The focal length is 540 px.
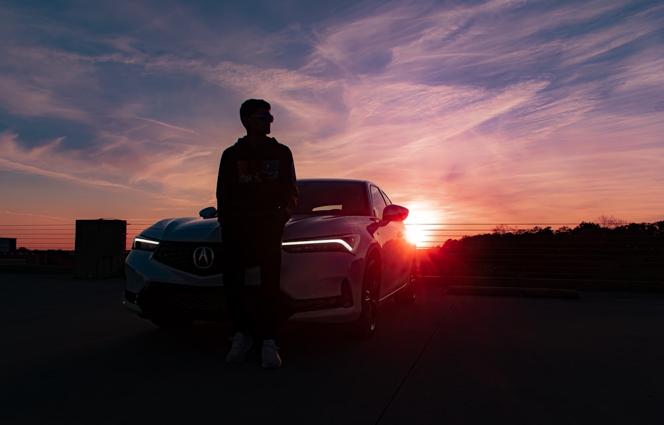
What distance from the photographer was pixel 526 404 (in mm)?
2869

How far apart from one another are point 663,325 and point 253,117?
5.09m

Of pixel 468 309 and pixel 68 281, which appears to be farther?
pixel 68 281

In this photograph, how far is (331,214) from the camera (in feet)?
17.2

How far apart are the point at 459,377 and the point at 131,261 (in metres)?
2.68

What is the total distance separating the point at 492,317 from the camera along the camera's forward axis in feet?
20.9

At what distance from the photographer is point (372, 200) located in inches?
231

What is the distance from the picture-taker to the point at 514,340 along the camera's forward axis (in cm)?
479

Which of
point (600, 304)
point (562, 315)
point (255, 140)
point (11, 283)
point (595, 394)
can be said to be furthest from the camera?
point (11, 283)

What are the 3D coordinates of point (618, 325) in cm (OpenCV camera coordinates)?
(313, 123, 591)

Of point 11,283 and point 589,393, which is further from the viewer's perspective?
point 11,283

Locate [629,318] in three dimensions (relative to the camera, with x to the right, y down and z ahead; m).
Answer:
(3.58, 1.28, 6.52)

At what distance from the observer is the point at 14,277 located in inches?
493

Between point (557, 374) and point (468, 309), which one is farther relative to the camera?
point (468, 309)

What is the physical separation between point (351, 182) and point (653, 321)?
3.89m

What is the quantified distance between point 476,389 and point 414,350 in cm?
112

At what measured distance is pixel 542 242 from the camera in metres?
12.0

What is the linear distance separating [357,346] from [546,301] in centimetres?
507

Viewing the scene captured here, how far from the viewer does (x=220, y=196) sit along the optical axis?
12.5ft

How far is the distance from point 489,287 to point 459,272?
253 inches

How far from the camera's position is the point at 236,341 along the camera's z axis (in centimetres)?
384

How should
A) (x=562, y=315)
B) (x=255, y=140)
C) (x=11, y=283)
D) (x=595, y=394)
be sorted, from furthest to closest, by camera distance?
(x=11, y=283) > (x=562, y=315) > (x=255, y=140) > (x=595, y=394)

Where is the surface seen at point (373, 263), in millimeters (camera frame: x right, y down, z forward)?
(375, 465, 4887)
